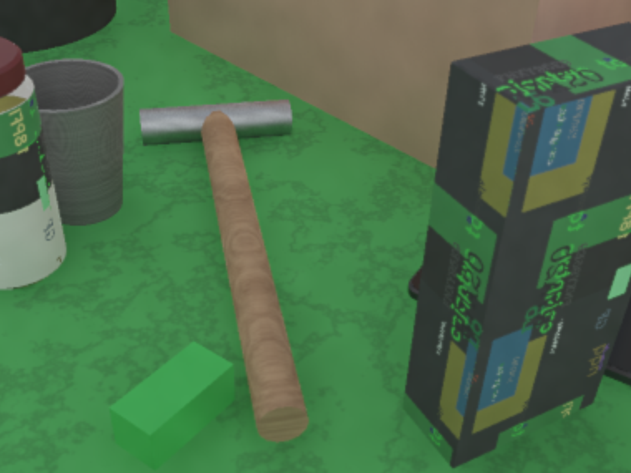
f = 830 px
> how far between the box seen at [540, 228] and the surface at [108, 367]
Looks like 239 mm.
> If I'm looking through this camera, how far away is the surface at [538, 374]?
Maybe 374 mm.
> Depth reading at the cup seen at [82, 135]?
The depth is 488 mm.
